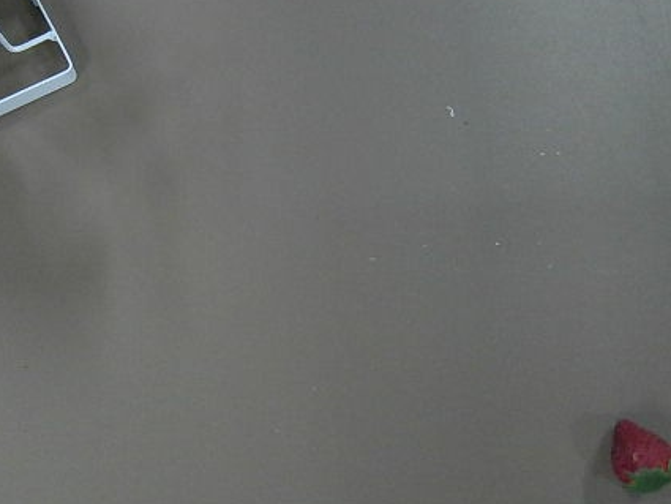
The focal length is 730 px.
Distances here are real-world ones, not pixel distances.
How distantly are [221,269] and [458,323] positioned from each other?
137 millimetres

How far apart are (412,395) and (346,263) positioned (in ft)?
0.27

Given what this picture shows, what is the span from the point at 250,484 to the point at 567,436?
0.579 feet

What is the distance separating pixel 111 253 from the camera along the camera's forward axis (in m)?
0.40

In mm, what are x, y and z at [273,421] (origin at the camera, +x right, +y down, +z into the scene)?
(-33, 91, 398)

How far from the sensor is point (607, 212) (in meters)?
0.45

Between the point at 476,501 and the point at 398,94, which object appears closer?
the point at 476,501

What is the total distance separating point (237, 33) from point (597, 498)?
0.34m

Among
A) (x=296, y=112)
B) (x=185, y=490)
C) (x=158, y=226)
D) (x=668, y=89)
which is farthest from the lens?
(x=668, y=89)

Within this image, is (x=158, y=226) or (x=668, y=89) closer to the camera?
(x=158, y=226)

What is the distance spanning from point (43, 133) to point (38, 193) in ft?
0.12

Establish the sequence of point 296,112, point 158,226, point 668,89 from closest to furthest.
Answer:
1. point 158,226
2. point 296,112
3. point 668,89

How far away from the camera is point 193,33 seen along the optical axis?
17.26 inches

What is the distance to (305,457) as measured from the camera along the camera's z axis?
39.6 centimetres

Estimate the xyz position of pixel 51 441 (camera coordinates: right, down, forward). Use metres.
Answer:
(-0.150, 0.100, 0.378)

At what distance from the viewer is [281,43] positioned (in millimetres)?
446

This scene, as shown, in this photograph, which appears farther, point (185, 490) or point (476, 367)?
point (476, 367)

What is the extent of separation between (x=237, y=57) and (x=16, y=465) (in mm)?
262

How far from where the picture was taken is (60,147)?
1.350 ft

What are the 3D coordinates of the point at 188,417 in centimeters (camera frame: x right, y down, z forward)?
(-7.9, 8.9, 39.1)

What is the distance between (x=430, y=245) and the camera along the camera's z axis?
432mm

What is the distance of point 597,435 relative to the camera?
423 millimetres

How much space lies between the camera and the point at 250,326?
0.41 m
